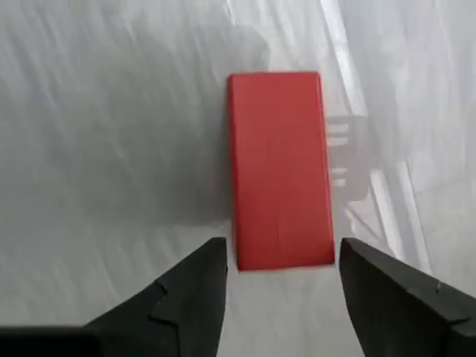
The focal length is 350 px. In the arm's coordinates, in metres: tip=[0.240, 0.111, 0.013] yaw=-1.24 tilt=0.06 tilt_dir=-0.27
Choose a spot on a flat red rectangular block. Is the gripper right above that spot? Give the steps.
Flat red rectangular block: pixel (278, 168)
Going straight down, the gripper lands at: (278, 254)
Offset right in the image ~ -0.002 m
Offset up in the image ~ 0.029 m
Image right, in the arm's axes = (cos(yaw), sin(yaw)) = (cos(-1.24), sin(-1.24)) = (0.325, -0.946)
Image up, in the arm's axes = (-sin(yaw), cos(yaw)) = (0.946, 0.325)
Move = offset right * image right + offset up * image up = -0.002 * (0.325, -0.946) + 0.029 * (0.946, 0.325) = (0.027, 0.011) m
New position = tip + move = (0.240, 0.111) + (0.027, 0.011) = (0.267, 0.122) m
Length of the move = sqrt(0.027**2 + 0.011**2) = 0.029 m
Lined up (within 0.02 m)? 0.029 >= 0.02, so no
